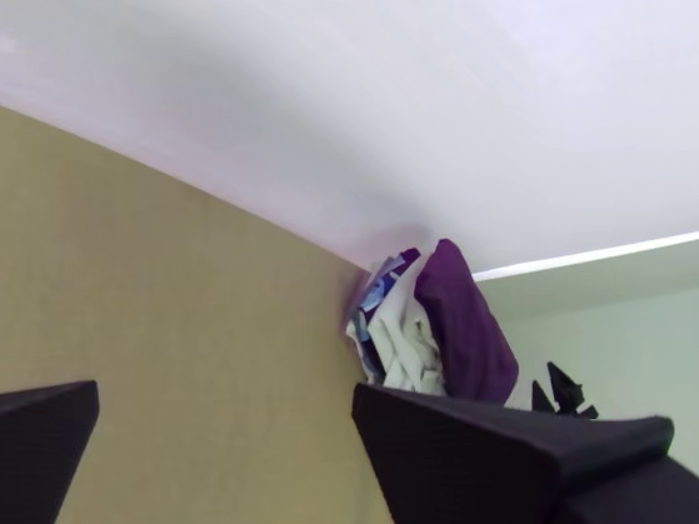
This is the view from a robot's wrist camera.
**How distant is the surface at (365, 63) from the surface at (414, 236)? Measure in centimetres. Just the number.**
44.8

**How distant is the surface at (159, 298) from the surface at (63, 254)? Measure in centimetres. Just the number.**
10.9

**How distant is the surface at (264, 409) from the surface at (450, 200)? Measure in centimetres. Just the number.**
42.8

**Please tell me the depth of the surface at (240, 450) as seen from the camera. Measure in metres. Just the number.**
0.444

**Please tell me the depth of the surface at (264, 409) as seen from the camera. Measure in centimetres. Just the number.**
49.0

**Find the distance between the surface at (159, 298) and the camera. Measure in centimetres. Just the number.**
38.9

